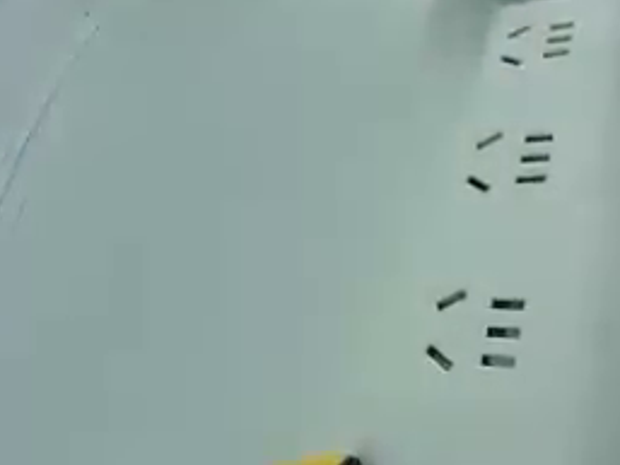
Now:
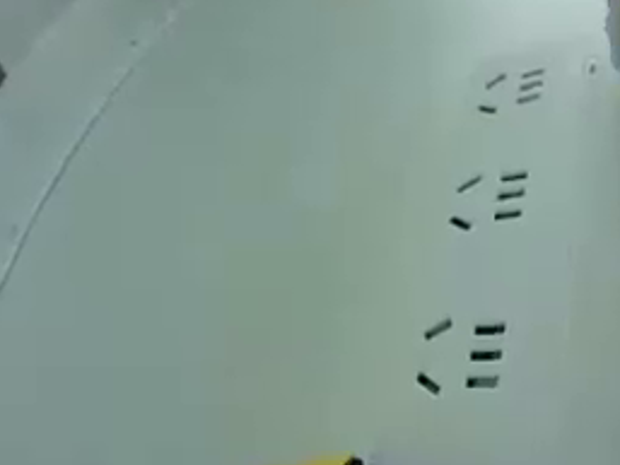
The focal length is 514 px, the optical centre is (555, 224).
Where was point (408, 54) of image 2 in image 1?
[383, 17]
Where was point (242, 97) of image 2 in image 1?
[204, 72]
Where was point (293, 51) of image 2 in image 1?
[256, 18]
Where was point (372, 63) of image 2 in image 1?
[344, 29]
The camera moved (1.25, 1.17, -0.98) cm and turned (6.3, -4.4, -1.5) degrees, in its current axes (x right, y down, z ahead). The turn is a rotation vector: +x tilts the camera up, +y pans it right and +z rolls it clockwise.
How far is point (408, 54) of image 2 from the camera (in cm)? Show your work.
In image 1: (383, 17)
Lens distortion: too large to triangulate
Estimated depth ≈ 23.3 cm
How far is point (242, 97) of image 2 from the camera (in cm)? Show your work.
In image 1: (204, 72)
Lens distortion: too large to triangulate
Estimated depth ≈ 23.3 cm
